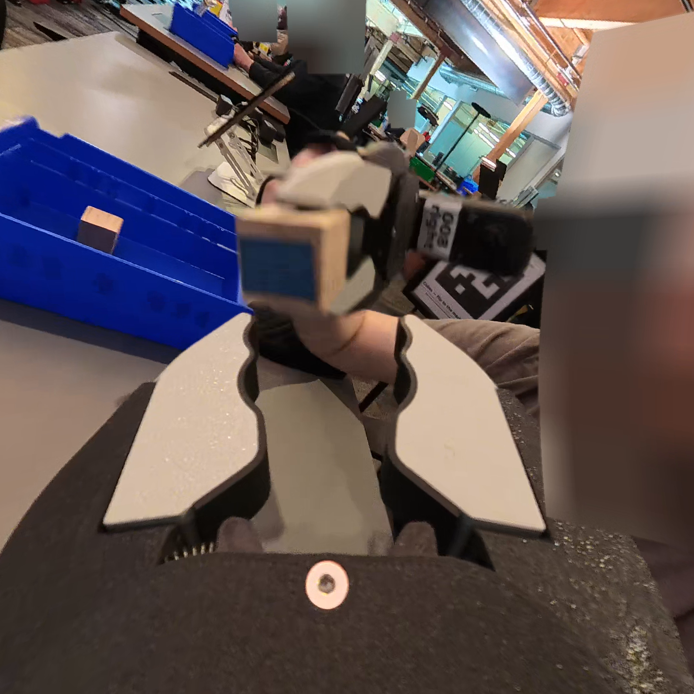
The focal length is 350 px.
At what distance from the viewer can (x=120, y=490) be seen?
2.50 inches

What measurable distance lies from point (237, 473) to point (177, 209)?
1.696 feet

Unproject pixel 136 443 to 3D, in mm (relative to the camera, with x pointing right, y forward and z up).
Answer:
(-45, 73, -20)

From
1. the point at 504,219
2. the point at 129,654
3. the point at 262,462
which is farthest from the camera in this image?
the point at 504,219

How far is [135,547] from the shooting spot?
56mm

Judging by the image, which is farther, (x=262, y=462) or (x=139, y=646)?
(x=262, y=462)

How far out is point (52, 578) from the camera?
0.051 m

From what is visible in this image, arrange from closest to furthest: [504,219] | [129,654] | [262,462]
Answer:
1. [129,654]
2. [262,462]
3. [504,219]

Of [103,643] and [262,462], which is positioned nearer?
[103,643]

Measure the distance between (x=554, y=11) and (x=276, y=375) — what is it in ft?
21.888

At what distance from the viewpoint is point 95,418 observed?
1.000 ft

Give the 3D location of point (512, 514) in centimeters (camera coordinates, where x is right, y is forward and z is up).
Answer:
(2.9, 6.5, -3.0)

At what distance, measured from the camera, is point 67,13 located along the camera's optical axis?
3284 mm

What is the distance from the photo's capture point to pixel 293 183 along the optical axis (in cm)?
14.4

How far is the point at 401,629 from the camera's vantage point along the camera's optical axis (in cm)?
4.7

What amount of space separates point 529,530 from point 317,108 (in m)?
2.268

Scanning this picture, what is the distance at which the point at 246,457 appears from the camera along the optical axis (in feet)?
0.234

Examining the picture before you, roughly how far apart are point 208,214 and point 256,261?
42.3 centimetres

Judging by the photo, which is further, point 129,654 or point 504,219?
point 504,219

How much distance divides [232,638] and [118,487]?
3.6 cm

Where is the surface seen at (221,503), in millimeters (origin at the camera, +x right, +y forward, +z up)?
(-24, 65, -29)

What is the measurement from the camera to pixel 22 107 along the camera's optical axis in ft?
2.026

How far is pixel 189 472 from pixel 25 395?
323 millimetres
